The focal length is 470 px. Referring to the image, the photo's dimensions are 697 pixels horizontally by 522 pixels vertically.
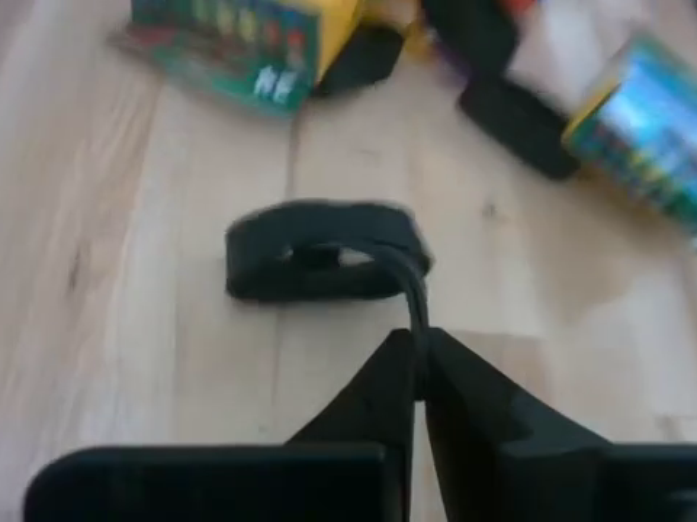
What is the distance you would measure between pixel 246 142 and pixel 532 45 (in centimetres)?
16.4

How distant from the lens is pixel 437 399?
0.085 metres

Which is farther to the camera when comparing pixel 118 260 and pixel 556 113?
pixel 556 113

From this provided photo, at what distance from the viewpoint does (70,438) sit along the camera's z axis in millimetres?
109

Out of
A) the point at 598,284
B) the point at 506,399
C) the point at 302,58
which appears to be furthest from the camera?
the point at 598,284

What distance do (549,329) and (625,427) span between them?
0.131 feet

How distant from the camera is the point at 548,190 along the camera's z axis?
0.622 ft

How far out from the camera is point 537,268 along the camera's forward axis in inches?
6.69

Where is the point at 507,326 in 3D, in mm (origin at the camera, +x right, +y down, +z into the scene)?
(53, 22, 155)

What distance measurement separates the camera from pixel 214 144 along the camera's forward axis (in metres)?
0.155

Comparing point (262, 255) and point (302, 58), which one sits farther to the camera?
point (302, 58)

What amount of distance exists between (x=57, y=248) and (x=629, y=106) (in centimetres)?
17.8

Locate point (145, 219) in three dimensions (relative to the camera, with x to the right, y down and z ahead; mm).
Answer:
(-57, -12, 137)

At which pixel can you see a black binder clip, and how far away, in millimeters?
(324, 270), 126 millimeters

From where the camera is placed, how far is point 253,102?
0.510 ft

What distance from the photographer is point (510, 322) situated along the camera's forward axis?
0.511ft

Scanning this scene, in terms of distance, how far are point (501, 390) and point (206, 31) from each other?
5.74 inches

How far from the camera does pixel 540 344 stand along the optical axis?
0.510ft
